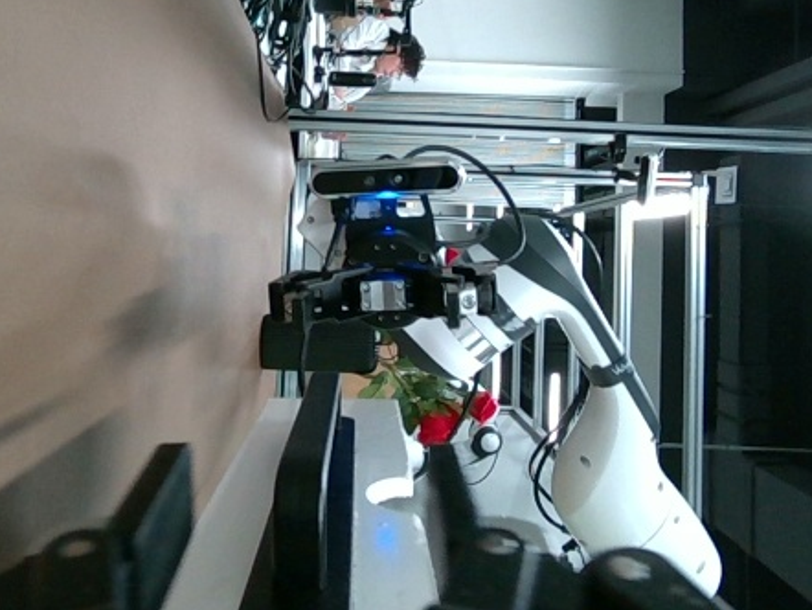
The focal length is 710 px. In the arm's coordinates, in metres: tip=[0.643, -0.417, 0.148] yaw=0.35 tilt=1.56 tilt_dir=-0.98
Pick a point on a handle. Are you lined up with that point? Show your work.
Handle: pixel (311, 497)
Spot straight below the gripper: left of the image
Offset right in the image: about -0.010 m (as if seen from straight overhead; perspective puts the point's pixel right of the landing spot)
Offset up in the image: about -0.027 m
Image right, in the arm's axes = (cos(yaw), sin(yaw)) = (cos(0.35), sin(0.35)) = (0.939, 0.343)
Image up, in the arm's axes = (-sin(yaw), cos(yaw)) = (-0.343, 0.939)
Move = offset right * image right + offset up * image up = -0.010 * (0.939, 0.343) + (-0.027) * (-0.343, 0.939) = (0.000, -0.029) m
Target = tip + move = (0.643, -0.417) + (0.000, -0.029) = (0.643, -0.446) m
Length of the move = sqrt(0.000^2 + (-0.029)^2) = 0.029 m
Lined up (within 0.02 m)? 0.029 >= 0.02, so no
